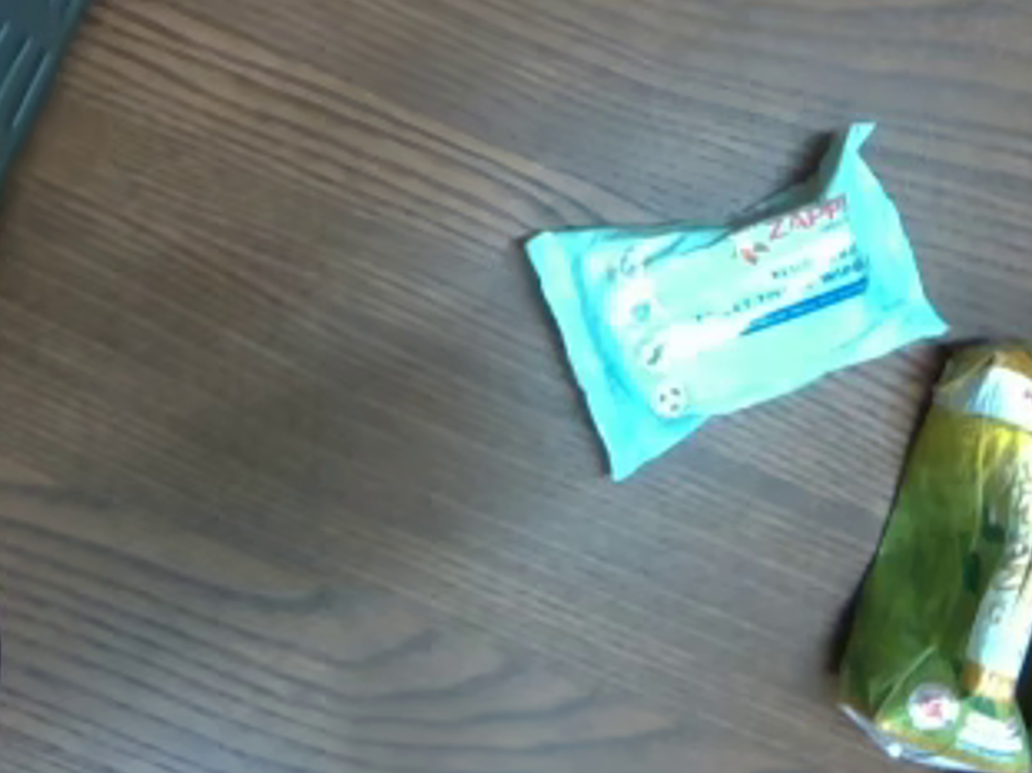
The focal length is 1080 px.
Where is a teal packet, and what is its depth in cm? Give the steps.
Location: (711, 316)
Opposite edges: (572, 360), (904, 234)
Apparent span = √((904 − 572)² + (360 − 234)²) = 355 px
True span ≈ 12.3 cm
Depth = focal length × true span / apparent span = 1080 × 12.3 / 355 = 37.4 cm
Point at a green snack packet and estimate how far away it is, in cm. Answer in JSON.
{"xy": [1027, 426], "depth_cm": 34.1}
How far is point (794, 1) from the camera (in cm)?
38.9
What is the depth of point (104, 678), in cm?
35.6
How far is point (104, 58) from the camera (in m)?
0.365
